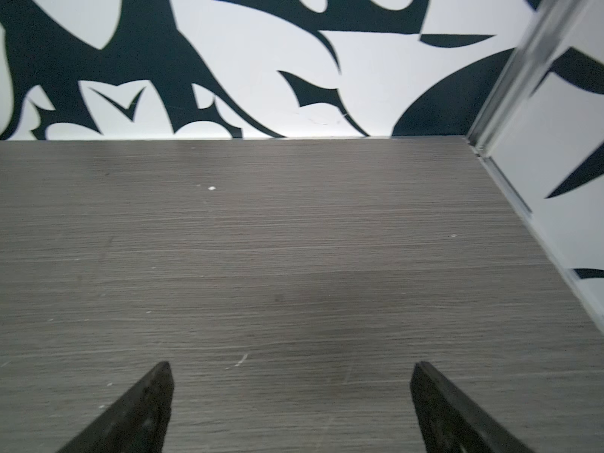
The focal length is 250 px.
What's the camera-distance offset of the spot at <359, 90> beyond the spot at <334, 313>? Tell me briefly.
About 0.16 meters.
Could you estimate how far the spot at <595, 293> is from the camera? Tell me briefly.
About 0.30 meters.
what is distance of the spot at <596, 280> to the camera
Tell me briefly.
About 0.31 meters from the camera.
